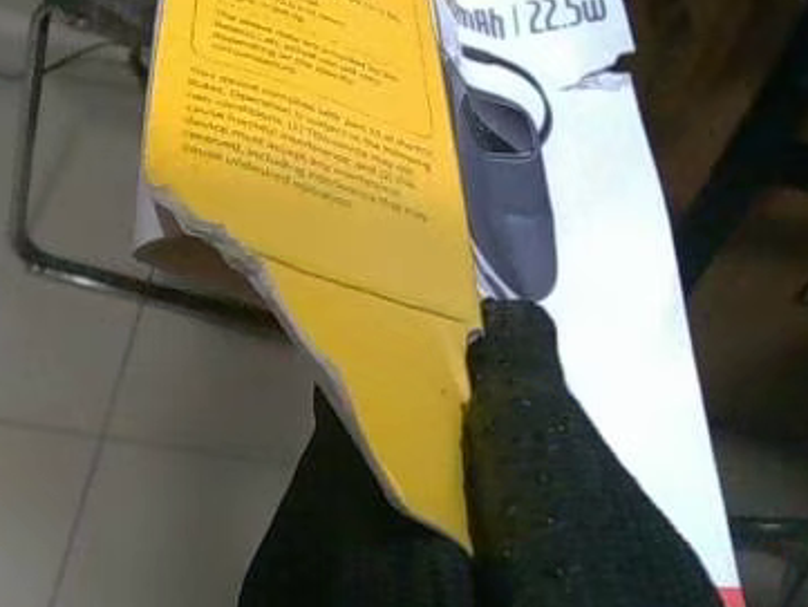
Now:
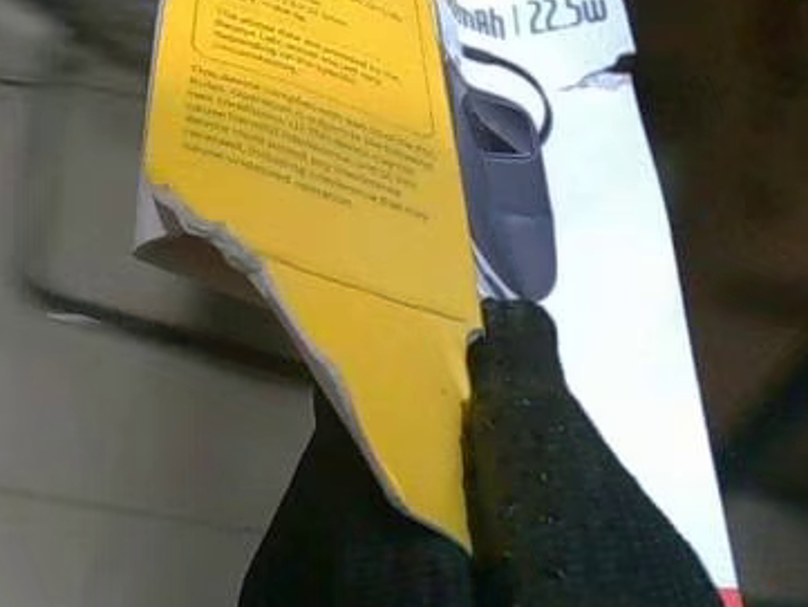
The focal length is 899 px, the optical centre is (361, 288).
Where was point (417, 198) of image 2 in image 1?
moved
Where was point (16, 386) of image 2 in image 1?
[12, 335]
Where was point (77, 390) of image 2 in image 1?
[67, 338]
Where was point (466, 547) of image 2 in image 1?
on the gripper
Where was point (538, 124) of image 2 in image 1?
moved
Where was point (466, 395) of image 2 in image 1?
on the gripper
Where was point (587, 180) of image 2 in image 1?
moved
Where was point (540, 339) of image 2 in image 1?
on the gripper
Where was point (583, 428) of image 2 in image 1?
on the gripper
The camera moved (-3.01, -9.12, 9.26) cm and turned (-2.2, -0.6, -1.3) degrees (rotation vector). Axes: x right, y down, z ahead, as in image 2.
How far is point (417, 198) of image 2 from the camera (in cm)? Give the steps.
Match in image 1: it moved, so can't triangulate
Depth ≈ 10.4 cm
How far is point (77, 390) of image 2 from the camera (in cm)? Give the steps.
Match in image 1: (67, 338)
Lens distortion: small
Corrected for the turn = (67, 338) rotated by (2.2, 0.6, 1.3) degrees = (77, 297)
Disparity in y = 297 - 390 = -93 px
Pixels from centre = 297 - 288 = 9 px
Depth = (focal length * move down - pixels from centre * move ahead) / disparity = (899 * (-9.12) - 9 * 9.26) / (-93) = (-8198.88 - 83.34) / (-93) = -8282.22 / (-93) = 89.1 cm
